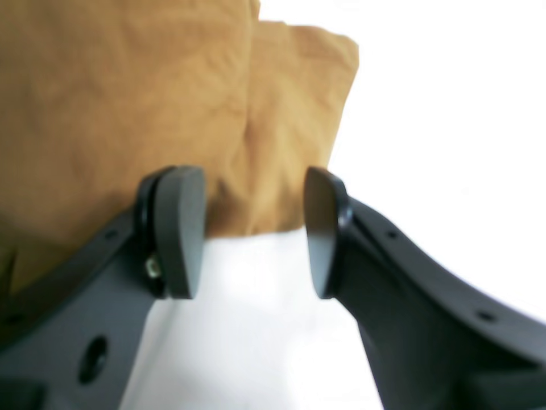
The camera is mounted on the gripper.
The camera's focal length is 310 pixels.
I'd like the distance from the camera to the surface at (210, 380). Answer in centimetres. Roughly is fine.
about 16 cm
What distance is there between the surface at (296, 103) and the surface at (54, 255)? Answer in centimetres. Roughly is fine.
about 15 cm
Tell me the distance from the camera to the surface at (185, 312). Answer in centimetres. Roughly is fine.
about 17 cm
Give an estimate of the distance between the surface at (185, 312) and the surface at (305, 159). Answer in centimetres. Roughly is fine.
about 11 cm
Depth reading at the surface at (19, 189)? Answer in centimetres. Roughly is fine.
about 12 cm
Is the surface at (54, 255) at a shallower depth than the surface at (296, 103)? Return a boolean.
true
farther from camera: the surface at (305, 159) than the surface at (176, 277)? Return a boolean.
true
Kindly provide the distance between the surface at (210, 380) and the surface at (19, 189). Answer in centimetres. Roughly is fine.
about 13 cm
